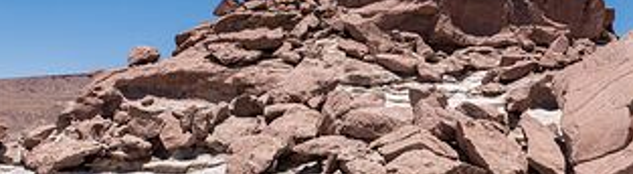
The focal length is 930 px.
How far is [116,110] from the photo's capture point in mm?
19668

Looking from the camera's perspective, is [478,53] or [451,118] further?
[478,53]

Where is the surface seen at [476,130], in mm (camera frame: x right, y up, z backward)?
(2239, -612, -12907)

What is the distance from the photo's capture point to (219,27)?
2167 cm

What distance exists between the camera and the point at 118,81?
20.2 m

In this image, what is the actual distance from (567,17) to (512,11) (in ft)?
5.91

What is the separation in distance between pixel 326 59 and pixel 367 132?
501cm

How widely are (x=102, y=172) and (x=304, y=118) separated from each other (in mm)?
3808

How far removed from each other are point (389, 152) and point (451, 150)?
859 mm

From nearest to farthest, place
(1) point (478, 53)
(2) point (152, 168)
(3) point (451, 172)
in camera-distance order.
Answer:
(3) point (451, 172) → (2) point (152, 168) → (1) point (478, 53)

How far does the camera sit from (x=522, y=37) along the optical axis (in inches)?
850

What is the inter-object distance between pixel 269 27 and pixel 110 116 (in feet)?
13.3

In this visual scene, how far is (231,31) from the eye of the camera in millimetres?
21639

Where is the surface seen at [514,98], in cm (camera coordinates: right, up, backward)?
(348, -20, -1608)

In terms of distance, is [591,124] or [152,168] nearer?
[591,124]

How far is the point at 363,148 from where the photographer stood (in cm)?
1353

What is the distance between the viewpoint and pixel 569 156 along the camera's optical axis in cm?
1218

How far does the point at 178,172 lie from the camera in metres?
16.8

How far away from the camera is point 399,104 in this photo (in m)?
17.3

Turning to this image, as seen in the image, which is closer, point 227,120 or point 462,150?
point 462,150

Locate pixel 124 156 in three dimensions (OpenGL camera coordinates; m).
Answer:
(-3.43, -1.26, -17.27)

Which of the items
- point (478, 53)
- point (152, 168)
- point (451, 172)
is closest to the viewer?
point (451, 172)

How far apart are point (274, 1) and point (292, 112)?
6231 millimetres
